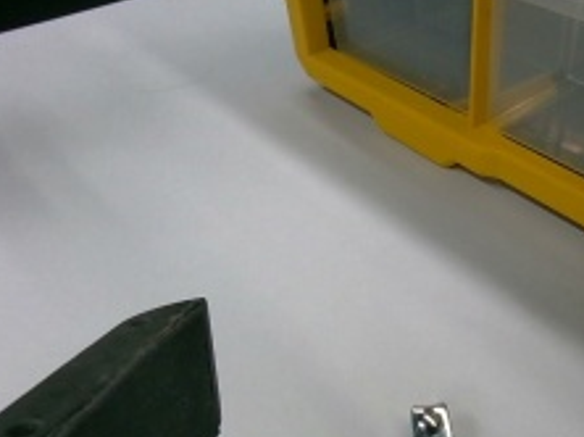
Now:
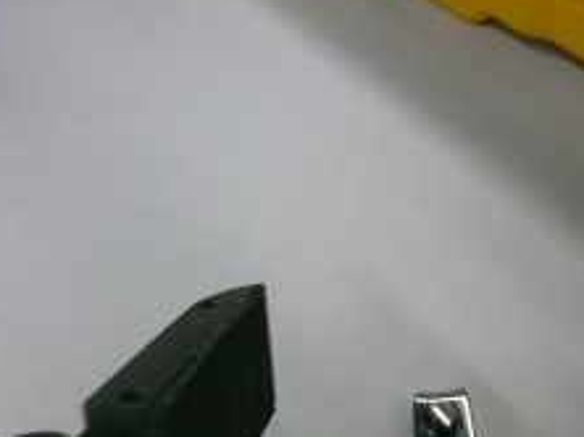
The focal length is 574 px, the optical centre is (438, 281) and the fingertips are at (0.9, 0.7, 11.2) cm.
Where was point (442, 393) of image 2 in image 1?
[429, 406]
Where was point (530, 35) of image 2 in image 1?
[485, 175]
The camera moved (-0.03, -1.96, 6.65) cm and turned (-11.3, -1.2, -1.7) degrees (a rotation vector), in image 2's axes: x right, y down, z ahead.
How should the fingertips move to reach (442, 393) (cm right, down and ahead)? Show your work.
Match in image 1: (429, 406)
Lens distortion: small
Without the rotation = (429, 406) rotated by (11.3, 1.2, 1.7) degrees = (439, 291)
Disparity in y = 291 - 393 = -102 px
Pixels from centre = 291 - 281 = 10 px
Depth = (focal length · move down - pixels from centre · move ahead) / disparity = (574 · (-1.96) - 10 · 6.65) / (-102) = (-1125.04 - 66.5) / (-102) = -1191.54 / (-102) = 11.7 cm
Right of the camera = (x - centre x) · depth / focal length = (442 - 438) · 11.7 / 574 = 0.1 cm
Down from the camera = (y - centre y) · depth / focal length = (393 - 281) · 11.7 / 574 = 2.3 cm
From the fingertips = (right, down, depth) - fingertips = (0.1, 2.3, 11.7) - (0.9, 0.7, 11.2) = (-0.8, 1.6, 0.5) cm
Is that point where the fingertips would close? maybe
